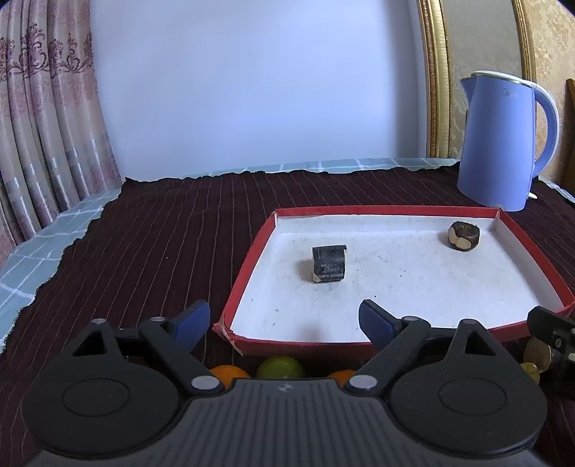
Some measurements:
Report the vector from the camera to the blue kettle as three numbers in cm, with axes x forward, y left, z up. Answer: [30.6, -35.1, 15.2]
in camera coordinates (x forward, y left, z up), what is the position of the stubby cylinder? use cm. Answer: [24.3, -4.0, -2.3]
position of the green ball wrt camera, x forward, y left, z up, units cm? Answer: [15.7, 0.3, -8.1]
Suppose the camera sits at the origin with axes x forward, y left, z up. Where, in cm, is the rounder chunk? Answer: [25.9, -20.5, 0.3]
